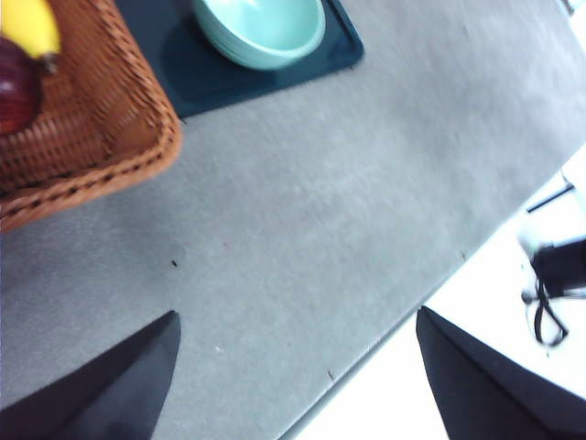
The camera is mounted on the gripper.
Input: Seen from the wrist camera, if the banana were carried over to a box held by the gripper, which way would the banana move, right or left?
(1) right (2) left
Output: (1)
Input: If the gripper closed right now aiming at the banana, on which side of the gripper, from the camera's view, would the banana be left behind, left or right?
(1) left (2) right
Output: (1)
